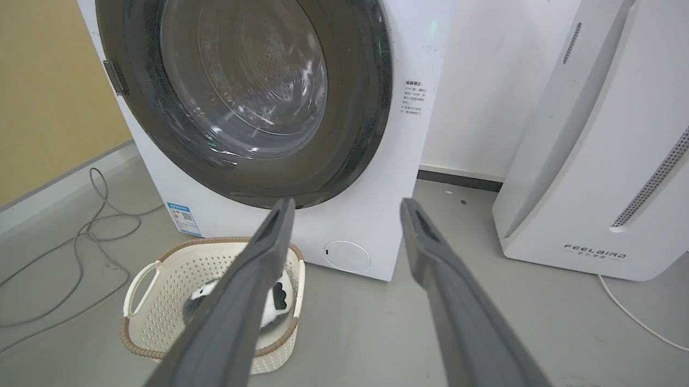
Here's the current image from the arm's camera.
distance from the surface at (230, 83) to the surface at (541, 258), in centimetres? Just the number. 86.0
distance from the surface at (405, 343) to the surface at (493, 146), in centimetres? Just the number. 68.7
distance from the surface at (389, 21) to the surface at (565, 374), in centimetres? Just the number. 72.7
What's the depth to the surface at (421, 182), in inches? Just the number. 40.4
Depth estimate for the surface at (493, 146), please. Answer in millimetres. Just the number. 889
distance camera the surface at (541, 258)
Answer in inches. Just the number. 27.7
